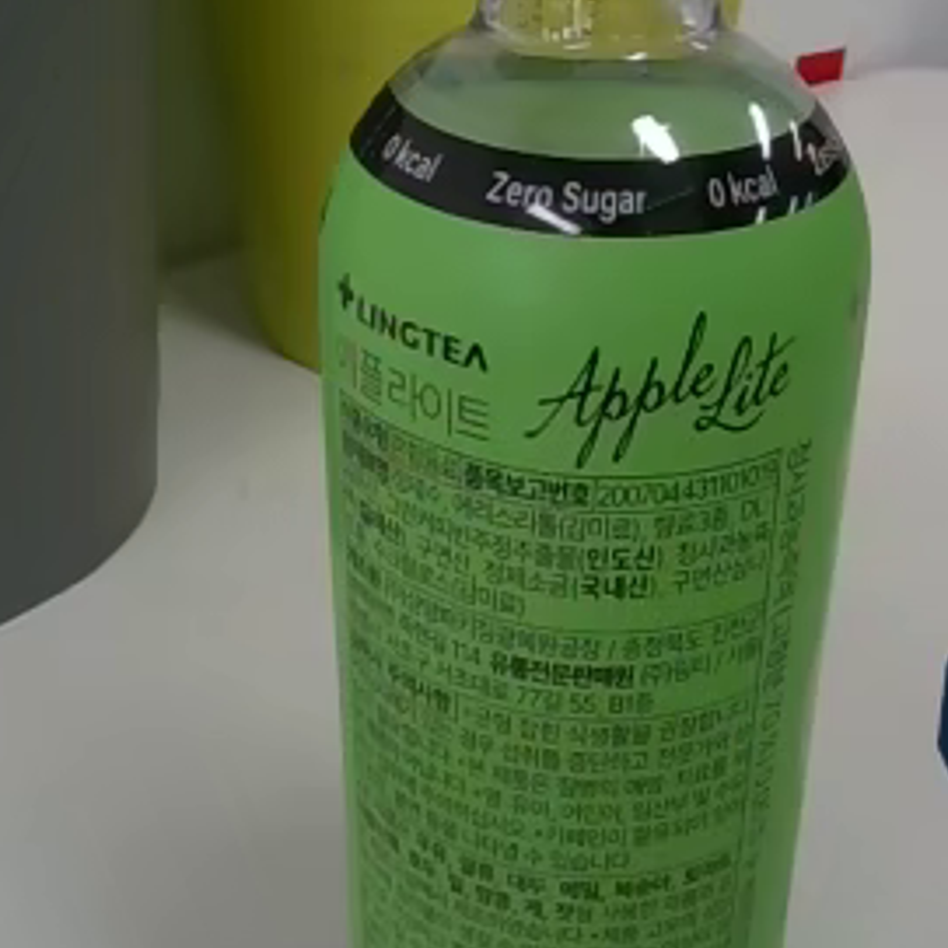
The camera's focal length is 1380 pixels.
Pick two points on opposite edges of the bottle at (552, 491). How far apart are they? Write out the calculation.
Real size ≈ 5.8 cm
Edge pixels: (330, 491), (841, 491)
Size in pixels = 841 − 330 = 511 px
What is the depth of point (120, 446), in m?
0.356
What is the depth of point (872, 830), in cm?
27.7
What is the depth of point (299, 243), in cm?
43.3
